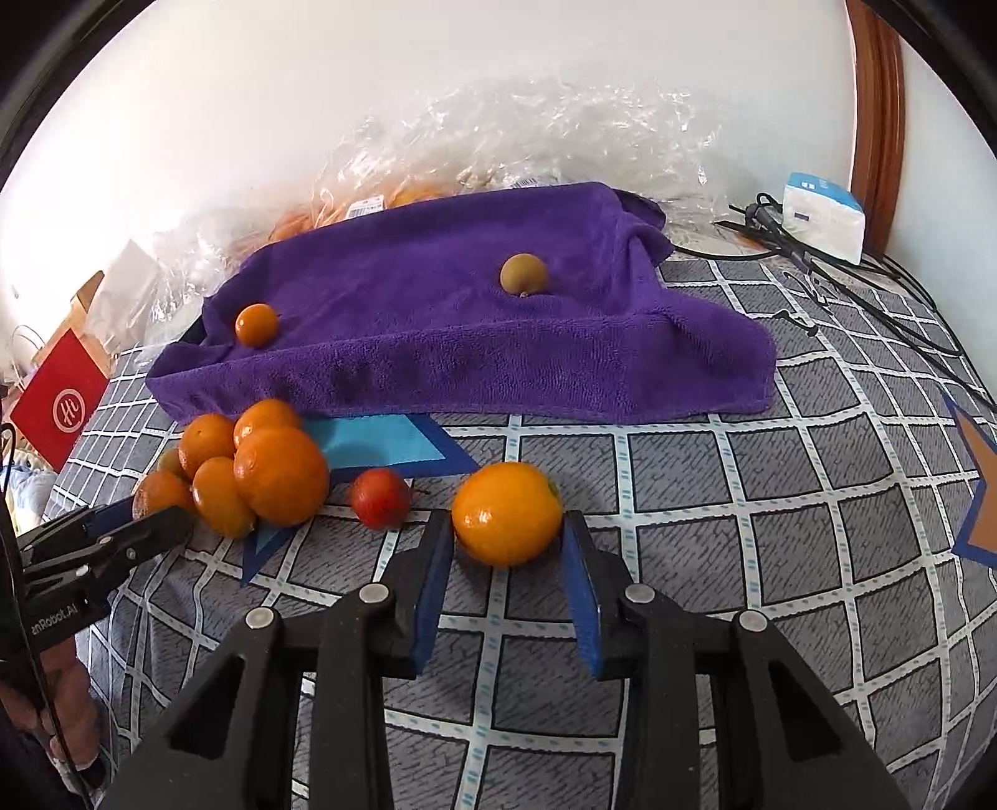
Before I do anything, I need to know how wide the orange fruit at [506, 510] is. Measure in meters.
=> approximately 0.032 m
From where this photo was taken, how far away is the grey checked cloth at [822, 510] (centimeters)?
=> approximately 10.6 cm
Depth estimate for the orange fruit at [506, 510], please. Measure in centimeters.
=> approximately 10.6 cm
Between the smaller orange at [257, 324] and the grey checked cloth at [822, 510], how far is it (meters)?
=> approximately 0.326 m
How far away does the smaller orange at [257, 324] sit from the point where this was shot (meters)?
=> approximately 0.217 m
